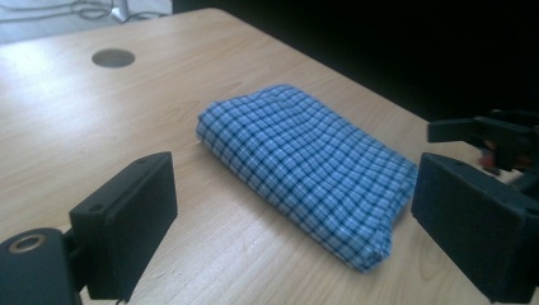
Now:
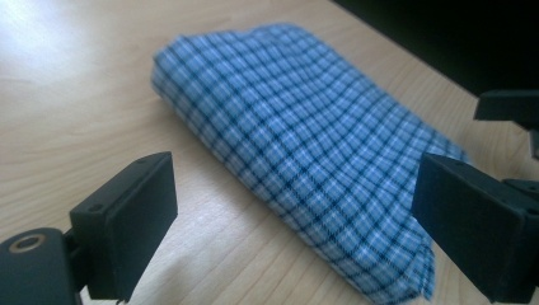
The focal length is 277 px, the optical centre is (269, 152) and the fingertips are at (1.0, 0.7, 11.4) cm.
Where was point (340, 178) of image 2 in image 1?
[324, 185]
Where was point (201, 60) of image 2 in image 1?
[229, 116]
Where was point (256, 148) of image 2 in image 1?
[267, 169]
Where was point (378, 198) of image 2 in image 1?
[350, 197]
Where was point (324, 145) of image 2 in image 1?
[313, 165]
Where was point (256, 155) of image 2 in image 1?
[268, 174]
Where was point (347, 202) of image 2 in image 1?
[329, 199]
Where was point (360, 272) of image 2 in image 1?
[341, 244]
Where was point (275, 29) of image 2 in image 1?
[275, 90]
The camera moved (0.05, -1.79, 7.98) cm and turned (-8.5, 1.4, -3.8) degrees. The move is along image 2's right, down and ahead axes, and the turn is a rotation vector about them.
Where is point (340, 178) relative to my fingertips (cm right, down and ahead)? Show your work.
In image 1: (324, 185)
Lens distortion: small
With the camera's turn undone = (324, 185) rotated by (8.5, -1.4, 3.8) degrees = (316, 147)
Parallax in y = 147 - 178 = -31 px
Pixels from centre = 147 - 152 = -5 px
Depth = (focal length * move down - pixels from centre * move ahead) / parallax = (277 * (-1.79) - (-5) * 7.98) / (-31) = (-495.83 - (-39.9)) / (-31) = -455.93 / (-31) = 14.7 cm
Right of the camera = (x - centre x) * depth / focal length = (340 - 269) * 14.7 / 277 = 3.8 cm
Down from the camera = (y - centre y) * depth / focal length = (178 - 152) * 14.7 / 277 = 1.4 cm
From the fingertips = (right, down, depth) - fingertips = (3.8, 1.4, 14.7) - (1.0, 0.7, 11.4) = (2.8, 0.7, 3.3) cm
Between the fingers? no
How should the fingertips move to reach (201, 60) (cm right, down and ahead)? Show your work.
In image 1: (229, 116)
Lens distortion: small
With the camera's turn undone = (229, 116) rotated by (8.5, -1.4, 3.8) degrees = (225, 70)
Parallax in x = 225 - 201 = 24 px
Pixels from centre = 225 - 269 = -44 px
Depth = (focal length * move right - pixels from centre * move ahead) / parallax = (277 * 0.05 - (-44) * 7.98) / 24 = (13.85 - (-351.12)) / 24 = 364.97 / 24 = 15.2 cm
Right of the camera = (x - centre x) * depth / focal length = (201 - 269) * 15.2 / 277 = -3.7 cm
Down from the camera = (y - centre y) * depth / focal length = (60 - 152) * 15.2 / 277 = -5.0 cm
From the fingertips = (right, down, depth) - fingertips = (-3.7, -5.0, 15.2) - (1.0, 0.7, 11.4) = (-4.7, -5.7, 3.8) cm
Between the fingers? no
